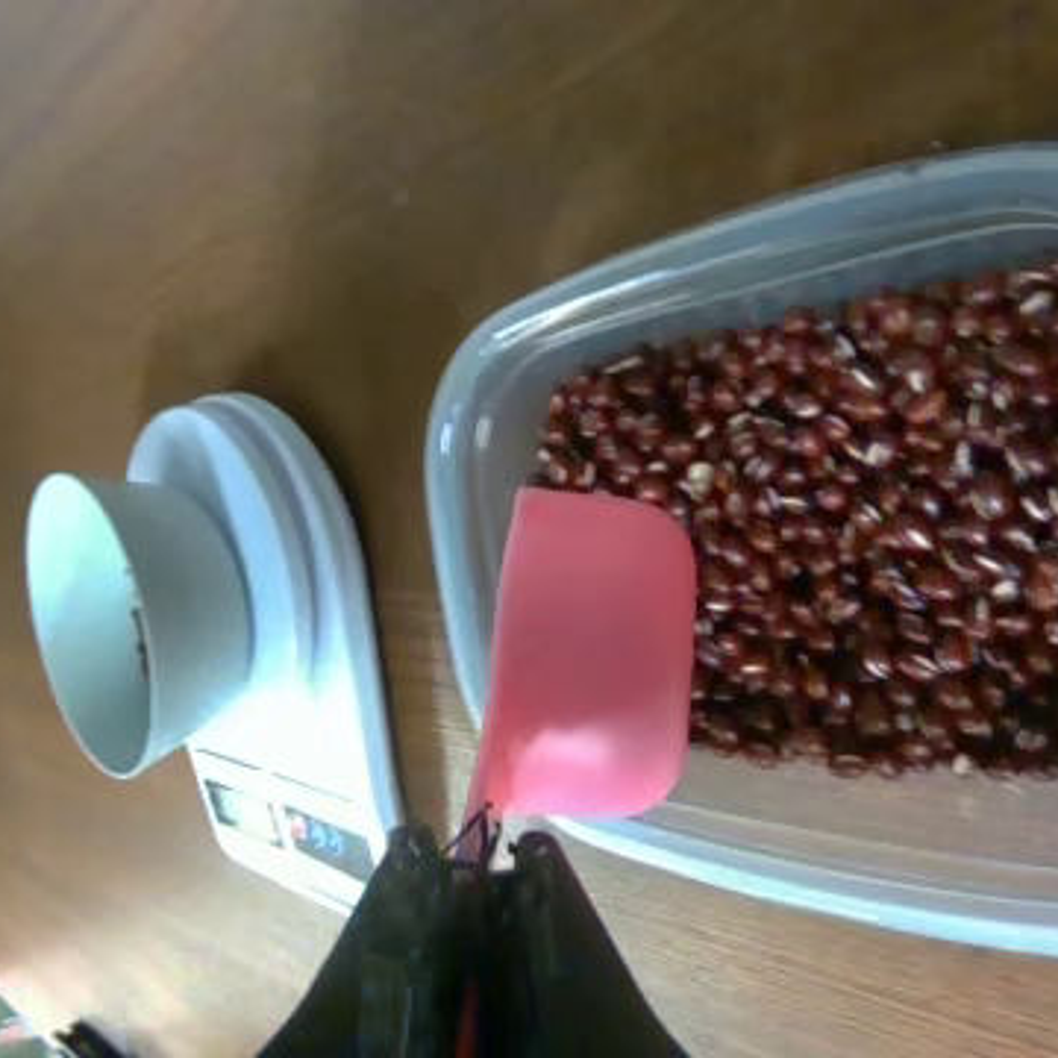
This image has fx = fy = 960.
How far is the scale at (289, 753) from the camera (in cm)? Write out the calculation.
Real size ≈ 22.1 cm
Opposite edges: (219, 395), (327, 903)
Size in pixels = sqrt((327 - 219)^2 + (903 - 395)^2) = 519 px
Distance = focal length * real size / size in pixels = 960 * 22.1 / 519 = 40.9 cm
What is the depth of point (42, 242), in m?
0.565
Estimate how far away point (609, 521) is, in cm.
11.7
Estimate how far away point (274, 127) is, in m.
0.372
